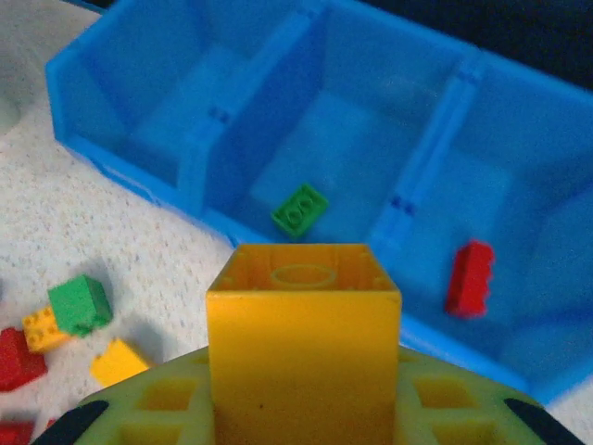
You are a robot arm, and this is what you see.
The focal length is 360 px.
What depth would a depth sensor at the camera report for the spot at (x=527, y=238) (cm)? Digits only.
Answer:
35.7
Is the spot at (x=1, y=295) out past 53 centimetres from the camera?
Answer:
No.
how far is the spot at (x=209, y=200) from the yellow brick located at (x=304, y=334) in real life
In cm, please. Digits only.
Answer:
26.0
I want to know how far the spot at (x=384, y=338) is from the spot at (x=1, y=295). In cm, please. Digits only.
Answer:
39.8
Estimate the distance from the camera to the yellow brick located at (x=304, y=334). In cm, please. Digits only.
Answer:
6.0
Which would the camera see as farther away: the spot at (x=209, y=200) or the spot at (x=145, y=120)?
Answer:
spot at (x=145, y=120)
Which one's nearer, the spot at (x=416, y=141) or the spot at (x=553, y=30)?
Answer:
spot at (x=553, y=30)
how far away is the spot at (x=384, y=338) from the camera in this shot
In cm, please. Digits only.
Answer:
6.1
